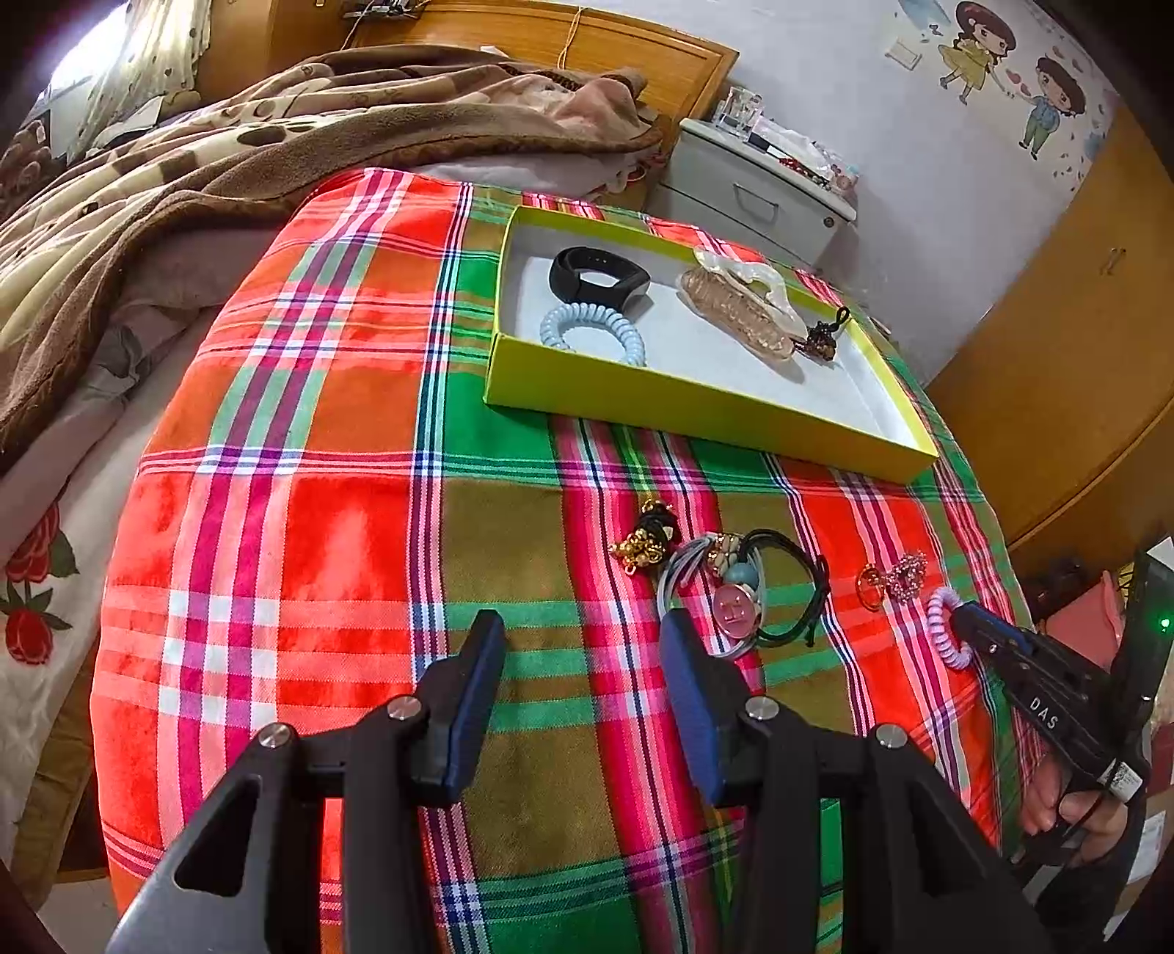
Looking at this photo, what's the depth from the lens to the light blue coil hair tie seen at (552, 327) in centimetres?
20.4
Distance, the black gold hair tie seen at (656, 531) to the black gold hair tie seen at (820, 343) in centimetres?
24.0
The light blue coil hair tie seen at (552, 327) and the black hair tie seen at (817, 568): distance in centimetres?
16.6
